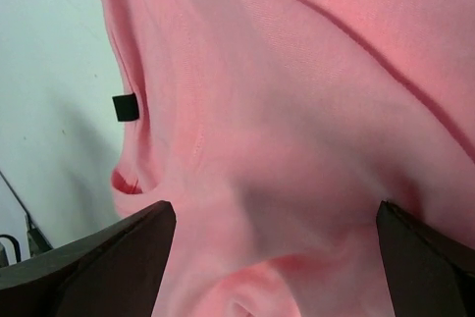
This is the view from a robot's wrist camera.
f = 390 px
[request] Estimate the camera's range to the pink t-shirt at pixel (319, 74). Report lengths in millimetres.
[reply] 136 mm
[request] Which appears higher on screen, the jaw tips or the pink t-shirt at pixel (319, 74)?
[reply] the pink t-shirt at pixel (319, 74)
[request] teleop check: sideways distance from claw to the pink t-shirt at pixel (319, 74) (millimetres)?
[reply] 16 mm right
